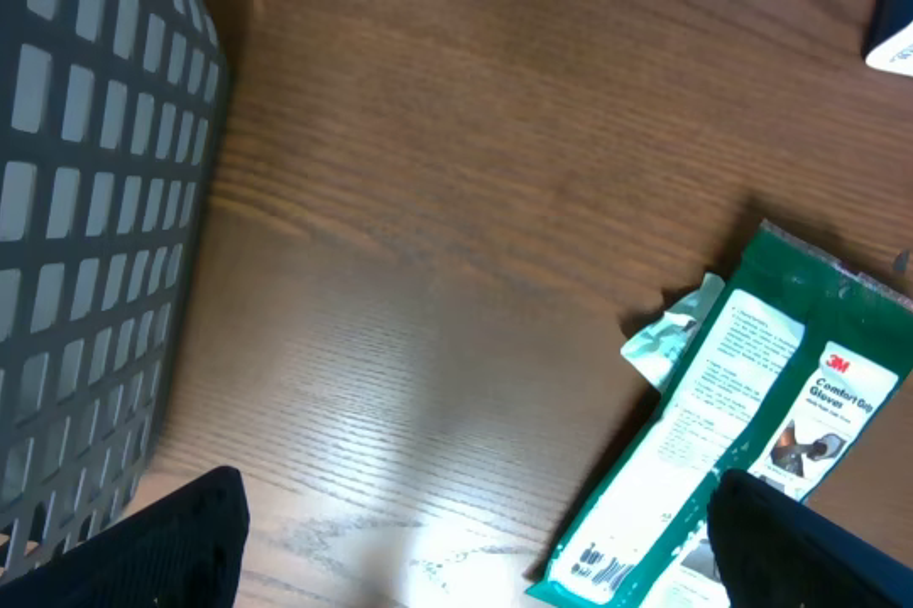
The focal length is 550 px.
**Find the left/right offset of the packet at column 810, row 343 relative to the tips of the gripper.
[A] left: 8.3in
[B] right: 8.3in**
B

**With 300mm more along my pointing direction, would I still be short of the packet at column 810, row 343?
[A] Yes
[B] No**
B

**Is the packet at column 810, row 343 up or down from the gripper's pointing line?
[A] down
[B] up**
A

